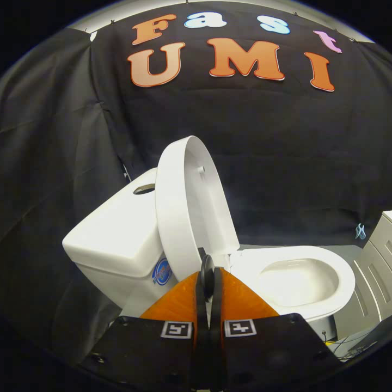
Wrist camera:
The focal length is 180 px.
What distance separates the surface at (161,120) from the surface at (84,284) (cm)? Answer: 119.1 cm
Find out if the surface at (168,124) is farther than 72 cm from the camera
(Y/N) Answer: Y
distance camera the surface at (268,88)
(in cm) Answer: 69.7 cm
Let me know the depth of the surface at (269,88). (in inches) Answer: 27.4 in
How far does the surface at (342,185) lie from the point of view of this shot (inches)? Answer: 33.3 in
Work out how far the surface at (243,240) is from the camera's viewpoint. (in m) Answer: 1.277 m
